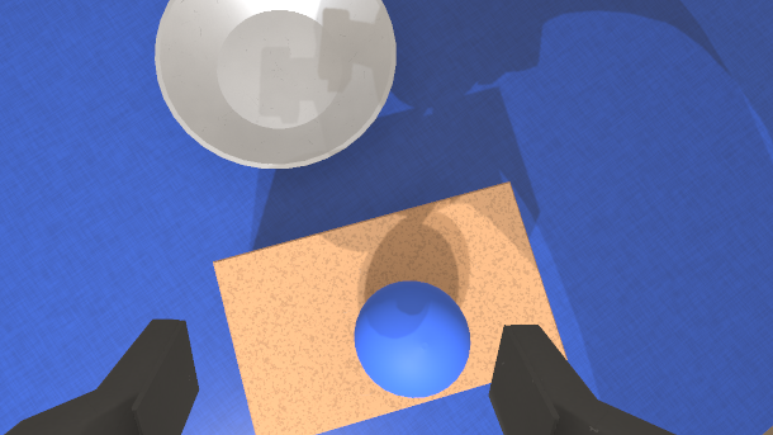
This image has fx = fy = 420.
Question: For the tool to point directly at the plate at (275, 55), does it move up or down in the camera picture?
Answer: up

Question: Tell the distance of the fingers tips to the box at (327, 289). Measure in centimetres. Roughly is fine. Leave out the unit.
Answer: 8

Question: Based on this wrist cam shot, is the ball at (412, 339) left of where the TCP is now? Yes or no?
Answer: no

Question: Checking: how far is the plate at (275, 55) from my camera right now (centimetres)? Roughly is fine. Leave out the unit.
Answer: 28

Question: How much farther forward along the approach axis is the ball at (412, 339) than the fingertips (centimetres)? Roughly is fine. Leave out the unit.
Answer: 3

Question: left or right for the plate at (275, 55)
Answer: left

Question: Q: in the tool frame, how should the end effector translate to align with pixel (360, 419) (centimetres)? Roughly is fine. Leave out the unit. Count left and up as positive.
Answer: (-1, -7)

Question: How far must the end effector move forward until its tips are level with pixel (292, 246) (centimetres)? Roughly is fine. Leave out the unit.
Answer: 8

